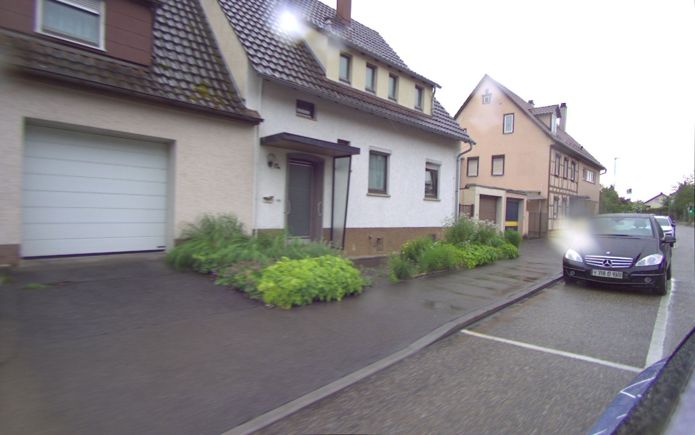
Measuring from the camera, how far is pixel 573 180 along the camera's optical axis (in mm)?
25953

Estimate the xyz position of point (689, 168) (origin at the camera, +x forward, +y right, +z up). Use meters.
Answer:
(73.36, 70.85, 8.78)

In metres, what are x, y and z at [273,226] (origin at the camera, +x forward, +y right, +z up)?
(8.58, -1.67, -0.30)

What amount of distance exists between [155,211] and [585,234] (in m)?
9.33

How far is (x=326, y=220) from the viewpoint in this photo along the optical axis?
31.8 ft

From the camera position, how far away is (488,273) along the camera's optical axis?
8.42 meters

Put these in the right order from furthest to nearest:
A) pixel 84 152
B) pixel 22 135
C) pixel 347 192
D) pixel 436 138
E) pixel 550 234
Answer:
pixel 550 234 → pixel 436 138 → pixel 347 192 → pixel 84 152 → pixel 22 135

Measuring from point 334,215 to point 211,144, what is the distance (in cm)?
369

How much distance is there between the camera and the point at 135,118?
258 inches

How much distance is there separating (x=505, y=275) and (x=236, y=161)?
6.53m

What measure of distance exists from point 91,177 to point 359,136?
663cm

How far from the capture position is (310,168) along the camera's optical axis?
31.6ft

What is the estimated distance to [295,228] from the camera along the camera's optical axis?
367 inches

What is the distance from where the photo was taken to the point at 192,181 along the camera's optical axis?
23.9 feet

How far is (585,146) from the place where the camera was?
27699 millimetres

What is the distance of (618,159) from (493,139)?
26959mm

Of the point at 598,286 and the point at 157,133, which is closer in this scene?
the point at 157,133

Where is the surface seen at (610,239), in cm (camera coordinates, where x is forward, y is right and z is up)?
(738, 549, -51)

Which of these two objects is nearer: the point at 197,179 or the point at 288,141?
the point at 197,179

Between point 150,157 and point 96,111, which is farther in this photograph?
point 150,157

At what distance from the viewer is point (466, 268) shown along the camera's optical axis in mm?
9085

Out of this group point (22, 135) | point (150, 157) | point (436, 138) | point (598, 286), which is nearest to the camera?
point (22, 135)

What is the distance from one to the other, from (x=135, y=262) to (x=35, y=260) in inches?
56.9
